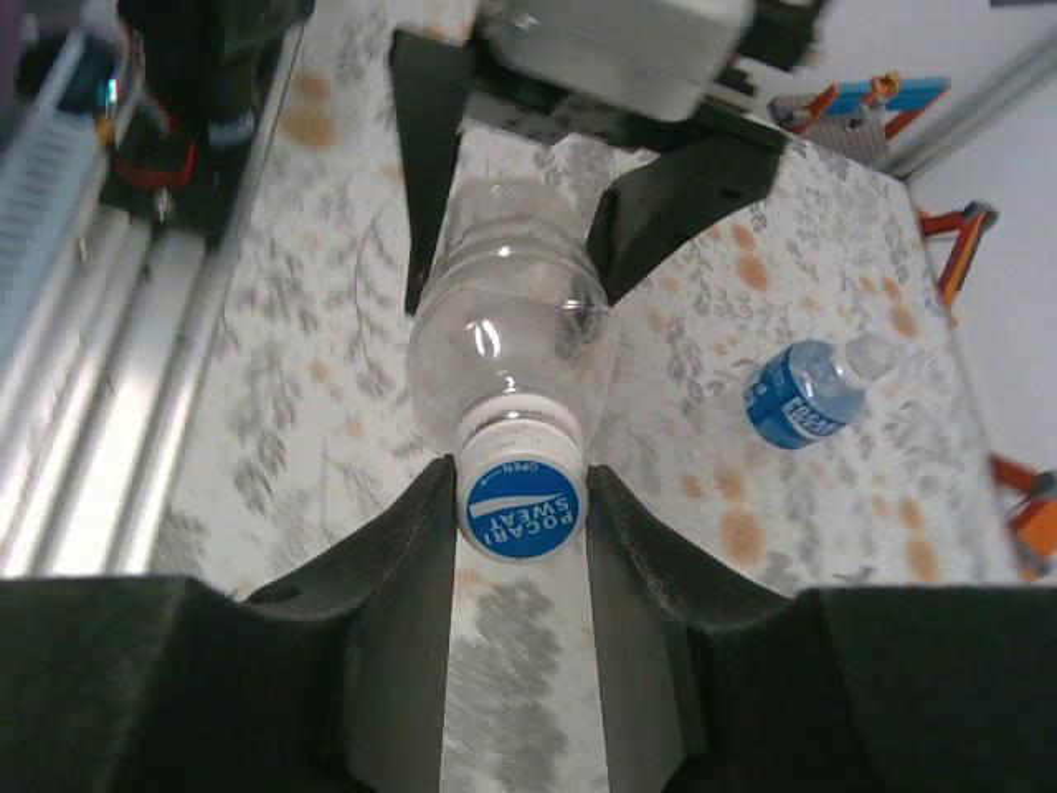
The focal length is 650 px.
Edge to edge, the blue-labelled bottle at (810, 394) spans 5.9 cm.
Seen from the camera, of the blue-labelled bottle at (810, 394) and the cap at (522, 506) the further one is the blue-labelled bottle.
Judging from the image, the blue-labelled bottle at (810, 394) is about 9.3 cm long.
